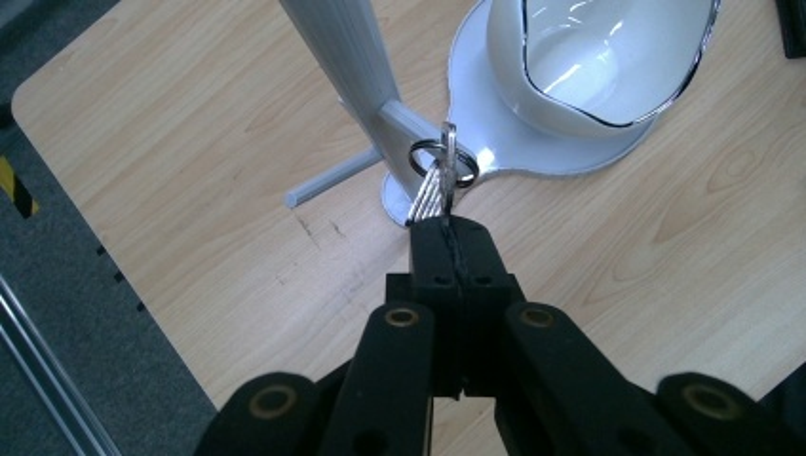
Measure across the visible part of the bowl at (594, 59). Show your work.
Real size ≈ 12.5 cm
Edges: (493, 68), (694, 68)
Size in pixels = 694 - 493 = 201 px
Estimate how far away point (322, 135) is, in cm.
34.7
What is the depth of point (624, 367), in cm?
30.3
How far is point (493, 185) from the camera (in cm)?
32.8
